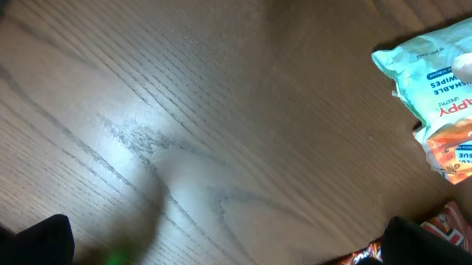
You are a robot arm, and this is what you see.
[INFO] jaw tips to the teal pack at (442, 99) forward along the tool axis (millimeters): 155
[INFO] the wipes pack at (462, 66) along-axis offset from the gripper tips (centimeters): 16.5
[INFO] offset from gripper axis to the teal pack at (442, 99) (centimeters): right by 16.3, then down by 2.2
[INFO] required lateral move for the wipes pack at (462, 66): right
